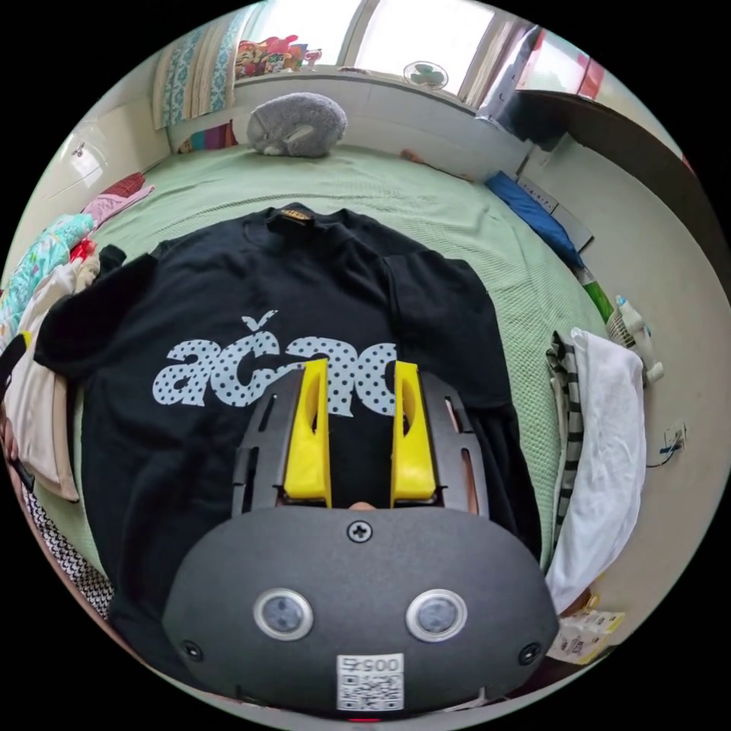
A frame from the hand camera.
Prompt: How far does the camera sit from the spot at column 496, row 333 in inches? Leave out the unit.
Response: 9.0

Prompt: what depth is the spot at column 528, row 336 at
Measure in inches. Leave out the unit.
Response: 10.3

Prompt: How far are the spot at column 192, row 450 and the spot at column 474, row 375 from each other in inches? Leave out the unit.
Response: 10.9

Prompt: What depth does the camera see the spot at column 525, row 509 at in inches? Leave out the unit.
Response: 5.7

